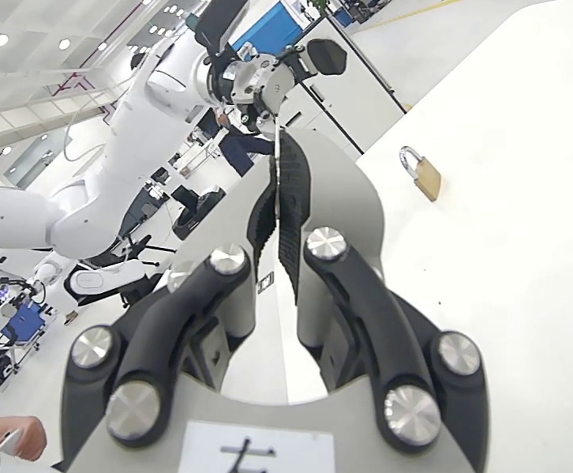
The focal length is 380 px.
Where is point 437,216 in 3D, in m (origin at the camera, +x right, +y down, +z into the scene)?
(0.161, -0.021, 0.408)

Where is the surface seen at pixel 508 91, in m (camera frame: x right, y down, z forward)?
(0.278, -0.176, 0.450)

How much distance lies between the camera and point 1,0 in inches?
133.49

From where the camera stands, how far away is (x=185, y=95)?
457 mm

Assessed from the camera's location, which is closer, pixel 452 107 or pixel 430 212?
pixel 430 212

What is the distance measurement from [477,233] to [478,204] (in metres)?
0.04

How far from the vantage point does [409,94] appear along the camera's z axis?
2832 millimetres

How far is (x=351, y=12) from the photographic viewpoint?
18.200 ft

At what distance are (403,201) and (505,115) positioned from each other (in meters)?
0.15

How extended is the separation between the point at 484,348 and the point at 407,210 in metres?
0.20

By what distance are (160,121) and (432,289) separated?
1.283ft

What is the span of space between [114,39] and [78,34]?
1.893 ft

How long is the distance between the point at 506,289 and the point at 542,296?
2.8 centimetres

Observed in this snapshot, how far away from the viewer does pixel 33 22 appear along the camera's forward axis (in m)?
4.08

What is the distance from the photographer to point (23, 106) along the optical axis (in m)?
5.12

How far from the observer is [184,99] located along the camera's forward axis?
46.5cm

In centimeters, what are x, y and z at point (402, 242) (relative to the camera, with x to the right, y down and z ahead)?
(12.9, 0.6, 42.5)

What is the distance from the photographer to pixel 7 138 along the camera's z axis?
4935 mm

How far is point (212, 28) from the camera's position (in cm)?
33.4
